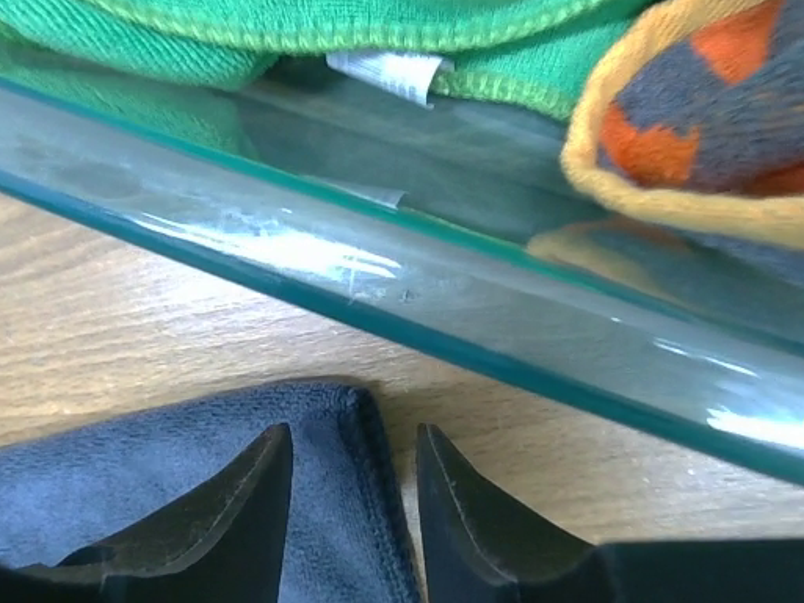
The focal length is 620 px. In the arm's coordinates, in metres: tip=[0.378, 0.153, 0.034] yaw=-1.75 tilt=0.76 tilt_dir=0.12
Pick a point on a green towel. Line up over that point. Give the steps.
Green towel: at (524, 41)
Going straight down, the gripper lands at: (368, 425)
Gap right in the picture ≈ 0.038 m
Gap up in the picture ≈ 0.088 m
Picture right, in the arm's axes = (cos(yaw), sin(yaw)) = (cos(-1.75), sin(-1.75)) = (-0.178, -0.984)
Picture up, in the arm's axes = (-sin(yaw), cos(yaw)) = (0.984, -0.178)
Move = gap right × picture right + gap up × picture up = 0.038 × (-0.178, -0.984) + 0.088 × (0.984, -0.178) = (0.080, -0.053) m
Target = tip + move = (0.378, 0.153) + (0.080, -0.053) = (0.458, 0.100) m
Length of the move = √(0.080² + (-0.053)²) = 0.096 m
Lined up before moving (within 0.02 m)? 0.096 ≥ 0.02, so no
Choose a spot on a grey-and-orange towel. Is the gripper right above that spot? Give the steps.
Grey-and-orange towel: at (723, 121)
Going straight down, the gripper lands at: (368, 425)
Gap right in the picture ≈ 0.071 m
Gap up in the picture ≈ 0.065 m
Picture right, in the arm's axes = (cos(yaw), sin(yaw)) = (cos(-1.75), sin(-1.75)) = (-0.178, -0.984)
Picture up, in the arm's axes = (-sin(yaw), cos(yaw)) = (0.984, -0.178)
Move = gap right × picture right + gap up × picture up = 0.071 × (-0.178, -0.984) + 0.065 × (0.984, -0.178) = (0.051, -0.081) m
Target = tip + move = (0.378, 0.153) + (0.051, -0.081) = (0.429, 0.072) m
Length of the move = √(0.051² + (-0.081)²) = 0.096 m
Lined up (within 0.02 m)? 0.096 ≥ 0.02, so no
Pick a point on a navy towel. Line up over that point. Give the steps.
Navy towel: at (19, 505)
Going straight down, the gripper lands at: (368, 425)
Gap right in the picture ≈ -0.121 m
Gap up in the picture ≈ -0.035 m
Picture right, in the arm's axes = (cos(yaw), sin(yaw)) = (cos(-1.75), sin(-1.75)) = (-0.178, -0.984)
Picture up, in the arm's axes = (-sin(yaw), cos(yaw)) = (0.984, -0.178)
Move = gap right × picture right + gap up × picture up = -0.121 × (-0.178, -0.984) + (-0.035) × (0.984, -0.178) = (-0.013, 0.125) m
Target = tip + move = (0.378, 0.153) + (-0.013, 0.125) = (0.365, 0.278) m
Length of the move = √((-0.013)² + 0.125²) = 0.126 m
Lined up before moving (within 0.02 m)? 0.126 ≥ 0.02, so no
